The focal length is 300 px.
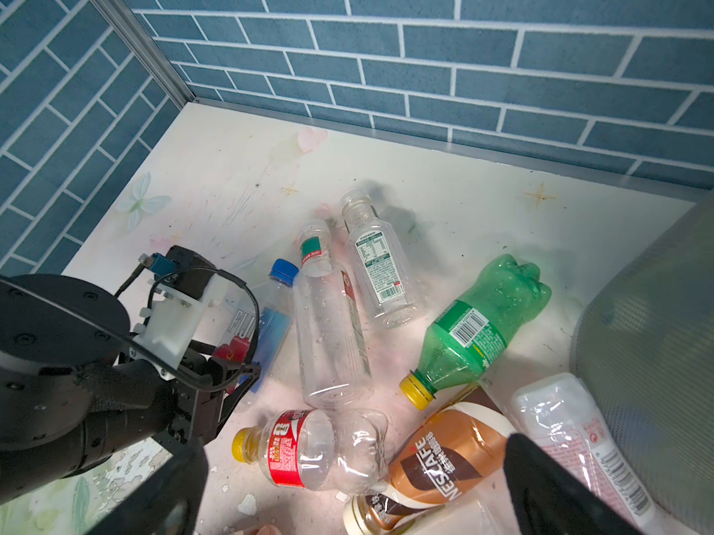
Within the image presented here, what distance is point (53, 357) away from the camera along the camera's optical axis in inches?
5.09

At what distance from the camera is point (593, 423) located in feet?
0.713

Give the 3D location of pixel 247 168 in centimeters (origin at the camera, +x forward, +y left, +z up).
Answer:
(49.7, 18.0, 15.0)

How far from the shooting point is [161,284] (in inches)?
9.03

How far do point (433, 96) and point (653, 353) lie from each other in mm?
347

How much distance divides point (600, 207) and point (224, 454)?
493mm

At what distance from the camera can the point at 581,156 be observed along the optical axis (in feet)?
1.254

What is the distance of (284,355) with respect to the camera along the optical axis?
1.169ft

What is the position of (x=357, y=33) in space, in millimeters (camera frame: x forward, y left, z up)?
(376, -1, 265)

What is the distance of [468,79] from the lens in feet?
1.190

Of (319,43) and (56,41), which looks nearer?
(319,43)

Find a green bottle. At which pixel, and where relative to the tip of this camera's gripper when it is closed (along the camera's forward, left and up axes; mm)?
[482, 319], offset (172, -112, 11)

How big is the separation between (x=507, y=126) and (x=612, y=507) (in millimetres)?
373

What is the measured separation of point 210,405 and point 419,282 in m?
0.242

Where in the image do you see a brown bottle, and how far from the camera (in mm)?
(439, 454), 233 mm

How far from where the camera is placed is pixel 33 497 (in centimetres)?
35.2

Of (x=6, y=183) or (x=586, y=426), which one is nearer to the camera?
(x=586, y=426)

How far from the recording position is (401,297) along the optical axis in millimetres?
290

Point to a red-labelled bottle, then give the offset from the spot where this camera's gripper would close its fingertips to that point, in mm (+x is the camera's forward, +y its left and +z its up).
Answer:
(310,447), offset (154, 37, -87)

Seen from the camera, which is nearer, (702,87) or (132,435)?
(132,435)
